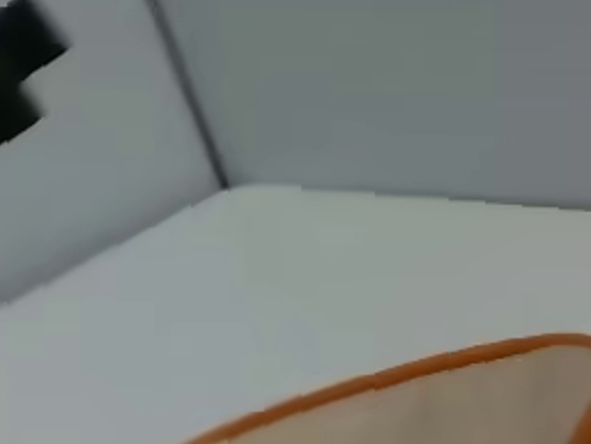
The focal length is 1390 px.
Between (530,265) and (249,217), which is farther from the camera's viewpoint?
(249,217)

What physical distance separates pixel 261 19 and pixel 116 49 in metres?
0.118

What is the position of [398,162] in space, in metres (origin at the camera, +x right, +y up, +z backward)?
(0.055, 0.032, -0.750)

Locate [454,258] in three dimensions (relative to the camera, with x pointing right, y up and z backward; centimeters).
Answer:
(7.2, -1.6, -64.6)

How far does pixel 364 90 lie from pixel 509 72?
112mm

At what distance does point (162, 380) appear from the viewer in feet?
2.042

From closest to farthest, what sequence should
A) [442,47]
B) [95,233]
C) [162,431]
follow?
[162,431]
[442,47]
[95,233]

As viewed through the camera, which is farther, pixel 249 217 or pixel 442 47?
pixel 249 217

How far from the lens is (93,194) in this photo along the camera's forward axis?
861mm

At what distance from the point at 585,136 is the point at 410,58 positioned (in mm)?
108

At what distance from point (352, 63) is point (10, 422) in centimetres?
26.0

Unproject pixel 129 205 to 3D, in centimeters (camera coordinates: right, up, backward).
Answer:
(-10.4, 1.0, -87.4)

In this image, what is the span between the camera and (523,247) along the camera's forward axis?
2.077 feet

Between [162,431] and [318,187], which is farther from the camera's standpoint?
[318,187]

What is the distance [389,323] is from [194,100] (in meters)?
0.333

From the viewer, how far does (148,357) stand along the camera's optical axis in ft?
2.151

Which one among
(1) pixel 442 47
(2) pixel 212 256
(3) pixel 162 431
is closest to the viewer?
(3) pixel 162 431

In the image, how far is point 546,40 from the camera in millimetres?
623

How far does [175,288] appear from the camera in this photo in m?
0.739

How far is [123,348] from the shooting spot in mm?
678

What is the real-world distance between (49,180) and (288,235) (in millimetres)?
173

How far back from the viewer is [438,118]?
70.7 cm

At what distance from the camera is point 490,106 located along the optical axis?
0.671 meters
